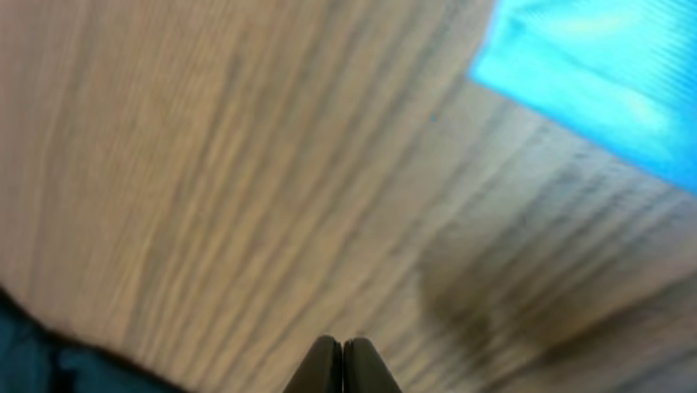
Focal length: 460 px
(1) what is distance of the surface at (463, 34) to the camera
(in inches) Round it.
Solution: approximately 4 inches
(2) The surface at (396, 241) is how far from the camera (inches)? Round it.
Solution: approximately 5 inches
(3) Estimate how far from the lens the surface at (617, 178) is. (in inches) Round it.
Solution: approximately 3 inches
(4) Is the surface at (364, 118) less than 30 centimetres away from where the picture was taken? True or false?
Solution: true
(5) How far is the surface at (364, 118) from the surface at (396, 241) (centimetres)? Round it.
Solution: approximately 3 centimetres
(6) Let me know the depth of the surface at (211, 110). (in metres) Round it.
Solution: approximately 0.16 metres
